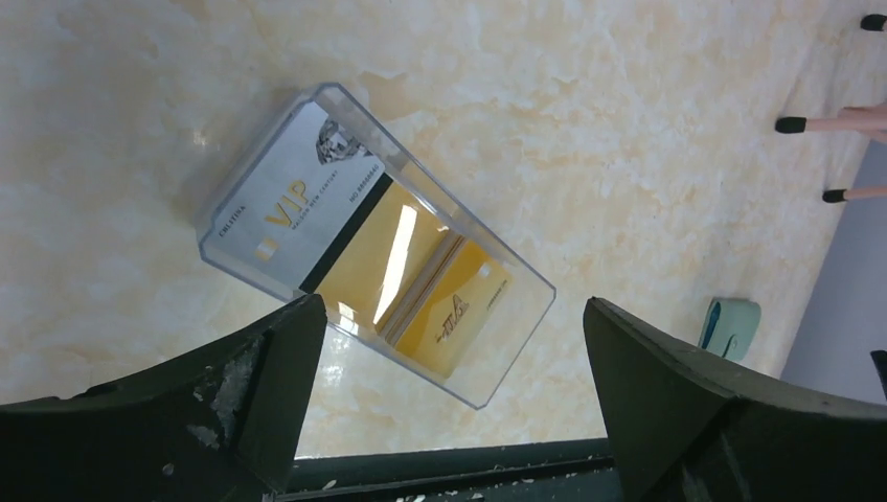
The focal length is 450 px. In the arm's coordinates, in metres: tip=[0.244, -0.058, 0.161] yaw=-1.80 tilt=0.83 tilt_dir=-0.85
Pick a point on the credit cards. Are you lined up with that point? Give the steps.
Credit cards: pixel (418, 274)
Spot straight below the gripper: (332, 244)
Gap right in the picture ≈ 0.057 m
Gap up in the picture ≈ -0.027 m
Picture right, in the arm's axes = (cos(yaw), sin(yaw)) = (cos(-1.80), sin(-1.80)) = (-0.227, -0.974)
Picture up, in the arm's axes = (-sin(yaw), cos(yaw)) = (0.974, -0.227)
Move = gap right × picture right + gap up × picture up = 0.057 × (-0.227, -0.974) + (-0.027) × (0.974, -0.227) = (-0.039, -0.049) m
Goal = tip + move = (0.244, -0.058) + (-0.039, -0.049) = (0.205, -0.107) m
Length of the move = √((-0.039)² + (-0.049)²) = 0.063 m
Lined up (within 0.02 m)? 0.063 ≥ 0.02, so no
